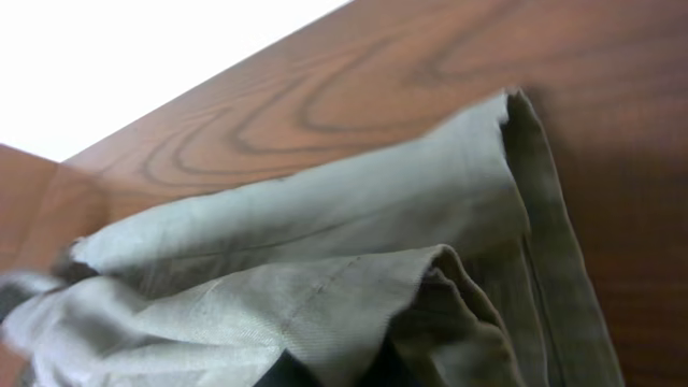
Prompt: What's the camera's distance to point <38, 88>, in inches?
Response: Roughly 19.3 in.

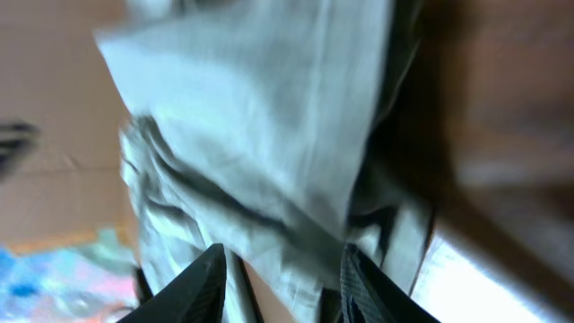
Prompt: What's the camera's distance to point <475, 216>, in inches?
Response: Roughly 3.6 in.

